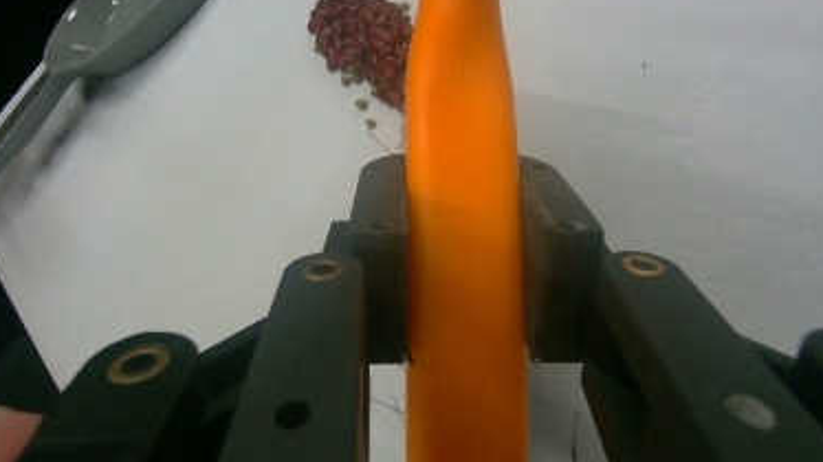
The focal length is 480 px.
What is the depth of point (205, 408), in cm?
6.2
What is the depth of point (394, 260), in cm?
7.8
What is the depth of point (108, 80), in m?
0.41
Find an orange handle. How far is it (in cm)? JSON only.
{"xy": [467, 370], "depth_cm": 8.6}
